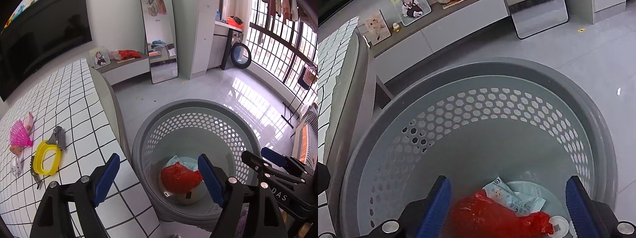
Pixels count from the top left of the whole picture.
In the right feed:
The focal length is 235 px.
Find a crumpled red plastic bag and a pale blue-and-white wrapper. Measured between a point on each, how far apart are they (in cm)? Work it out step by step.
Crumpled red plastic bag: at (492, 226), depth ≈ 31.6 cm
Pale blue-and-white wrapper: at (514, 195), depth ≈ 39.4 cm
Difference in the image plane ≈ 4.3 cm
Depth difference = 39.4 - 31.6 = 7.8 cm
Total distance = √(difference in the image plane² + depth difference²) = √(4.3² + 7.8²) = 8.9 cm
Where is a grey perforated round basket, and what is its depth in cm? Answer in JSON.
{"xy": [507, 66], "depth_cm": 24.3}
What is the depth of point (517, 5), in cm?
137.0
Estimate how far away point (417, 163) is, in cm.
30.5
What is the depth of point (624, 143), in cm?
89.7
